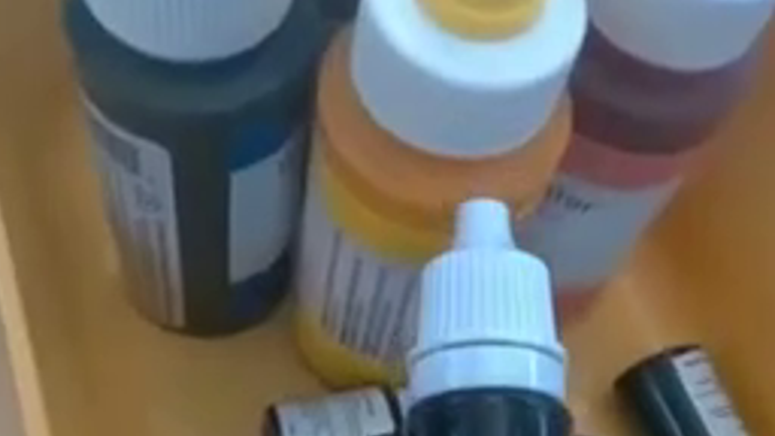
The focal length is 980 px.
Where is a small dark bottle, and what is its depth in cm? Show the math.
Pixel: (482, 410)
Edges: (404, 417), (570, 417)
Apparent span = 570 - 404 = 166 px
True span ~ 1.7 cm
Distance from the camera = focal length * true span / apparent span = 980 * 1.7 / 166 = 10.0 cm
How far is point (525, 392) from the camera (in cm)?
9.6
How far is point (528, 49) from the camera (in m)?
0.109
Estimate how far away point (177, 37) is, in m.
0.112
